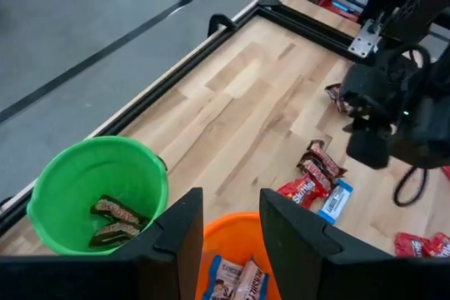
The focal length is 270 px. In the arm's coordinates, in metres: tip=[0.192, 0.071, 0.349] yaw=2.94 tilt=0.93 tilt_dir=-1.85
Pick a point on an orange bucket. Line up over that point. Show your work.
Orange bucket: pixel (230, 229)
Going straight down, the gripper lands at: (190, 293)
Offset right in the picture ≈ 0.043 m
Offset up in the picture ≈ 0.063 m
Picture right, in the arm's axes = (cos(yaw), sin(yaw)) = (cos(2.94), sin(2.94)) = (-0.980, 0.200)
Picture up, in the arm's axes = (-sin(yaw), cos(yaw)) = (-0.200, -0.980)
Move = offset right * picture right + offset up * picture up = 0.043 * (-0.980, 0.200) + 0.063 * (-0.200, -0.980) = (-0.055, -0.053) m
Target = tip + move = (0.192, 0.071) + (-0.055, -0.053) = (0.137, 0.018) m
Length of the move = sqrt((-0.055)^2 + (-0.053)^2) = 0.076 m
Lined up before the move (within 0.02 m)? 0.076 >= 0.02, so no
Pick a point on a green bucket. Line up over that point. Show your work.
Green bucket: pixel (64, 183)
Going straight down, the gripper lands at: (190, 293)
Offset right in the picture ≈ -0.188 m
Offset up in the picture ≈ 0.125 m
Picture right, in the arm's axes = (cos(yaw), sin(yaw)) = (cos(2.94), sin(2.94)) = (-0.980, 0.200)
Picture up, in the arm's axes = (-sin(yaw), cos(yaw)) = (-0.200, -0.980)
Move = offset right * picture right + offset up * picture up = -0.188 * (-0.980, 0.200) + 0.125 * (-0.200, -0.980) = (0.159, -0.160) m
Target = tip + move = (0.192, 0.071) + (0.159, -0.160) = (0.351, -0.089) m
Length of the move = sqrt(0.159^2 + (-0.160)^2) = 0.226 m
Lined up before the move (within 0.02 m)? 0.226 >= 0.02, so no
